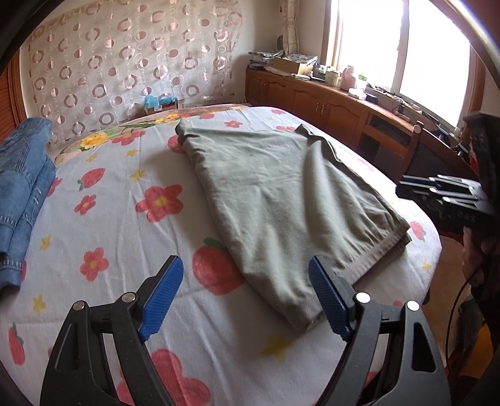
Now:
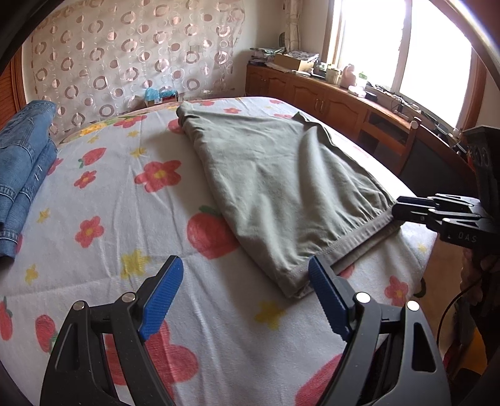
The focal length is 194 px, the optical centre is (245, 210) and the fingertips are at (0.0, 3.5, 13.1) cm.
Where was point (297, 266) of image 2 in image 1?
[305, 299]
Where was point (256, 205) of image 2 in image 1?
[261, 237]
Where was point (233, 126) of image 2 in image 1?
[235, 144]
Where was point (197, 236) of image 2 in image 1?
[203, 272]
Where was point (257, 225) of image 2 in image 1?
[263, 261]
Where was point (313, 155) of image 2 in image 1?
[318, 175]
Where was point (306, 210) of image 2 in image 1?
[312, 239]
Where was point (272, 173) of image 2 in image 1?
[277, 198]
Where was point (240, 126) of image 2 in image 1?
[242, 144]
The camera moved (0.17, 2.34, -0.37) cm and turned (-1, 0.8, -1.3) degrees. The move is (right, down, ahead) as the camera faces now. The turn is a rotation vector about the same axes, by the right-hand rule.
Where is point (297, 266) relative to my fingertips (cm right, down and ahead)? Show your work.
Same point in image 1: (305, 299)
Lens distortion: too large to triangulate
Estimated depth ~ 12.0 cm
Right of the camera ~ 3.4 cm
Down from the camera ~ 3.7 cm
From the fingertips = (right, down, depth) - fingertips = (3.4, 3.7, 12.0) - (0.0, 3.5, 13.1) = (3.4, 0.2, -1.1) cm
If I closed now, would that point be between the fingertips? maybe
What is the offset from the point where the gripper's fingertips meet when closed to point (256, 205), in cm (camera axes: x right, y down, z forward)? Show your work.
Same point in image 1: (261, 237)
Lens distortion: small
Corrected for the turn = (261, 237) rotated by (1, -0.8, 1.3) degrees = (258, 234)
Parallax in y = 234 - 205 = 29 px
Pixels from centre = 234 - 210 = 24 px
Depth = (focal length * move down - pixels from centre * move ahead) / parallax = (194 * 2.34 - 24 * (-0.37)) / 29 = (453.96 - (-8.88)) / 29 = 462.84 / 29 = 16.0 cm
Right of the camera = (x - centre x) * depth / focal length = (256 - 245) * 16.0 / 194 = 0.9 cm
Down from the camera = (y - centre y) * depth / focal length = (205 - 210) * 16.0 / 194 = -0.4 cm
From the fingertips = (right, down, depth) - fingertips = (0.9, -0.4, 16.0) - (0.0, 3.5, 13.1) = (0.9, -3.9, 2.9) cm
If I closed now, would that point be between the fingertips? no
